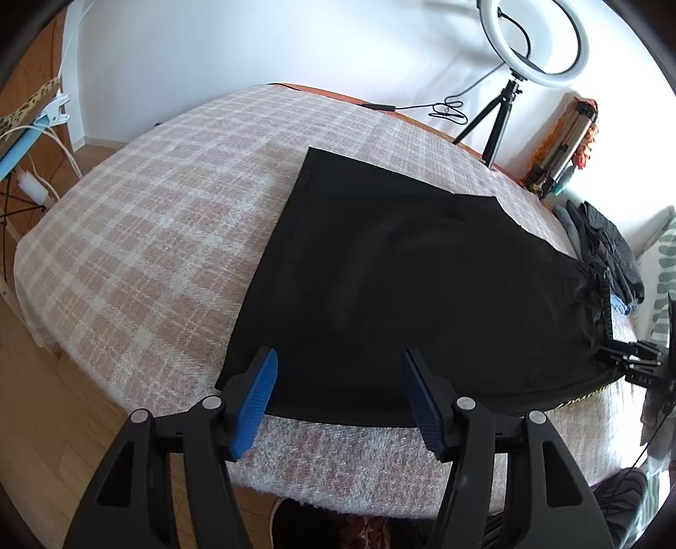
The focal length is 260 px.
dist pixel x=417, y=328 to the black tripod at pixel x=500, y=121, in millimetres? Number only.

477

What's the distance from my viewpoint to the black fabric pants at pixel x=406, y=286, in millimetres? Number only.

172

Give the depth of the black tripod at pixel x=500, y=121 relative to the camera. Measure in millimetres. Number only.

351

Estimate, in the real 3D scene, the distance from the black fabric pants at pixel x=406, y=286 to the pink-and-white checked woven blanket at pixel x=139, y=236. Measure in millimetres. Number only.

195

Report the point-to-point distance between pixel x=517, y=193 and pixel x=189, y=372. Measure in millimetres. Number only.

578

